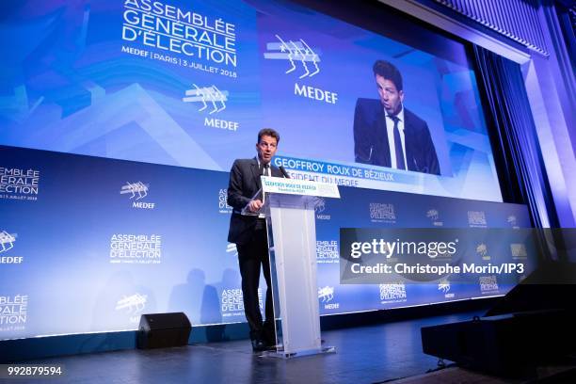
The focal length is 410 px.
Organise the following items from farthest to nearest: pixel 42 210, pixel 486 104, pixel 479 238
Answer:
pixel 486 104, pixel 479 238, pixel 42 210

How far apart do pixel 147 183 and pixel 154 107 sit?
691 millimetres

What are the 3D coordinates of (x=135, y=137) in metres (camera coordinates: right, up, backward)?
(-1.27, 0.45, -3.38)

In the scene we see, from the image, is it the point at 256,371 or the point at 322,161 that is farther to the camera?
the point at 322,161

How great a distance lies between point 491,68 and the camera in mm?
6957

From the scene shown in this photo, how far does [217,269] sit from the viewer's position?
351cm

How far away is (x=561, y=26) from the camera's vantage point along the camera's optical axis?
23.8ft

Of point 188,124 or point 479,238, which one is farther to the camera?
point 479,238

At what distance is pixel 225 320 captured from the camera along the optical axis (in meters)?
3.41

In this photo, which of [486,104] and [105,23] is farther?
[486,104]

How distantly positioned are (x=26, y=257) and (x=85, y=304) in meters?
0.50

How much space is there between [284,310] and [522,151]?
6.17 metres

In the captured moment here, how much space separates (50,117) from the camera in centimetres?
307

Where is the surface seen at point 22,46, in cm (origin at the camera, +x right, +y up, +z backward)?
(-200, 109, -305)

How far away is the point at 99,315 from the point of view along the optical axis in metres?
2.92

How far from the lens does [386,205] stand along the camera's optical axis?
4645 millimetres

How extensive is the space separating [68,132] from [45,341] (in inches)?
59.3

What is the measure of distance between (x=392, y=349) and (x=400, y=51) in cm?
443

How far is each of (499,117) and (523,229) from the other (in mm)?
1907

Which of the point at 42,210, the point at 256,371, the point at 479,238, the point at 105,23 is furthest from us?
the point at 479,238

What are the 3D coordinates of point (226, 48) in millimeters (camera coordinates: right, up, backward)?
(-613, 1428, -4043)

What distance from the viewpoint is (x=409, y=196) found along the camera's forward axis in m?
4.89

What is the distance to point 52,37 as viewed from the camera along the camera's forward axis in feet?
10.5
